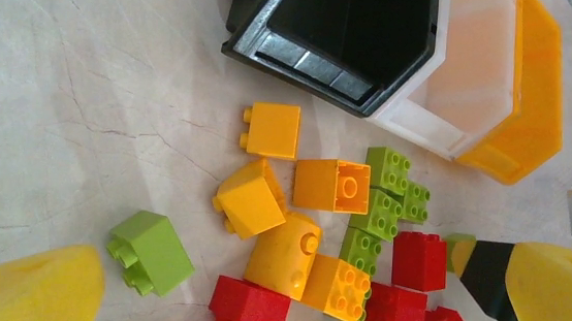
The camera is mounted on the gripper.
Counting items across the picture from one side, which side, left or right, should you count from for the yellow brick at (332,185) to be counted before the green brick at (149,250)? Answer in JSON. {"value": "right"}
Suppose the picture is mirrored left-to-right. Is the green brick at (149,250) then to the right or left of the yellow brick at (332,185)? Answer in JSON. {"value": "right"}
